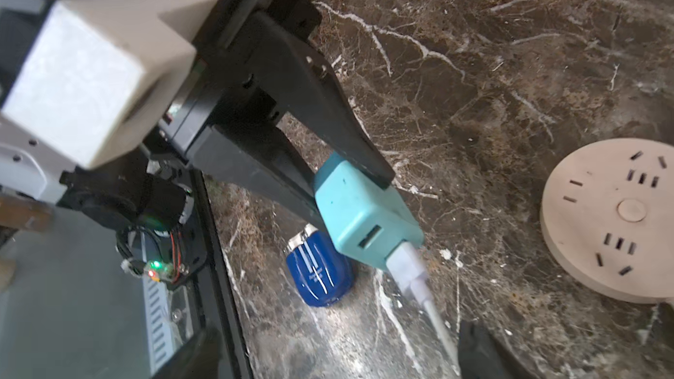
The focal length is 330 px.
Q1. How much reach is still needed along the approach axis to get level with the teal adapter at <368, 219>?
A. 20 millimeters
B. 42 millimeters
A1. B. 42 millimeters

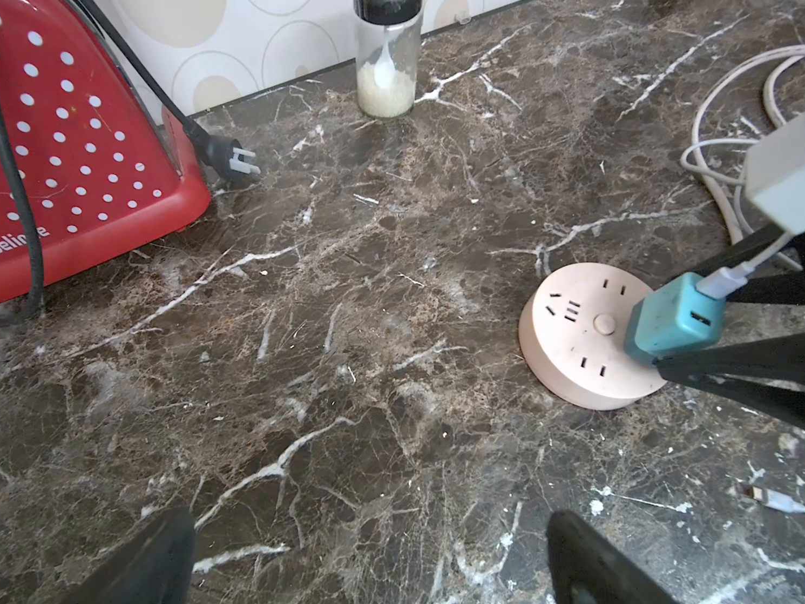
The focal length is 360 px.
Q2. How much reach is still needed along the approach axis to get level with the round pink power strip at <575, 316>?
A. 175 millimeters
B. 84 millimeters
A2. A. 175 millimeters

